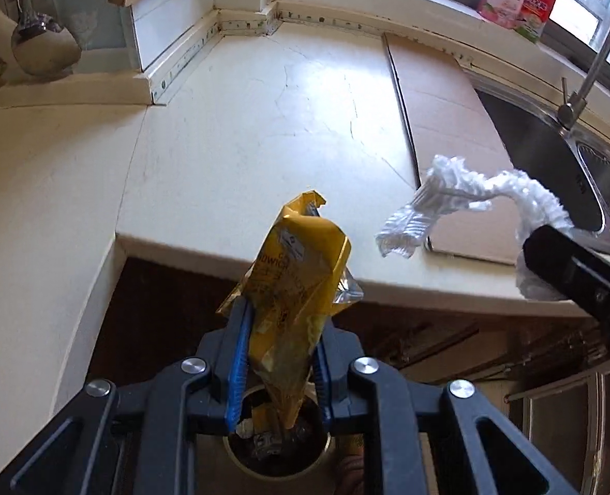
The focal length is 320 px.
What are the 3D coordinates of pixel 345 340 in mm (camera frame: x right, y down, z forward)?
(13, 28, 94)

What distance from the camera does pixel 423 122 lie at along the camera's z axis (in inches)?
15.61

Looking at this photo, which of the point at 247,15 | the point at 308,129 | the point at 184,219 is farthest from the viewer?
the point at 247,15

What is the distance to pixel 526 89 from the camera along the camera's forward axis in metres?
0.58

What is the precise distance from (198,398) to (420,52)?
70.1cm

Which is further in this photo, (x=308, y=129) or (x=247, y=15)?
(x=247, y=15)

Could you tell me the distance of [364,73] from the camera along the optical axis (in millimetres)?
468

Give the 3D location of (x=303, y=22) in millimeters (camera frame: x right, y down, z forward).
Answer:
(5, -490, 576)

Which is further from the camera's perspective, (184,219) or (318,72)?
(318,72)

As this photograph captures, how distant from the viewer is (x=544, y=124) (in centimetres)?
56.2

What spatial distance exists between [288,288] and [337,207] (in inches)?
7.69

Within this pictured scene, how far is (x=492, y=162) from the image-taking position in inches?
14.60

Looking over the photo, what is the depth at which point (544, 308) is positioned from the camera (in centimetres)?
26.2

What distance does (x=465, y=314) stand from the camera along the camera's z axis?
0.908 feet

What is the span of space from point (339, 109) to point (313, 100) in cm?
3.6

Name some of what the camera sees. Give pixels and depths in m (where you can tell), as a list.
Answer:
- round trash bin (277, 455)
- cream countertop (238, 127): 0.341 m
- plastic wrap (461, 195)
- crumpled yellow snack wrapper (295, 277): 0.104 m

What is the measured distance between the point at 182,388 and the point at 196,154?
0.935 feet

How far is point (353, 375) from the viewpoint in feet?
0.26
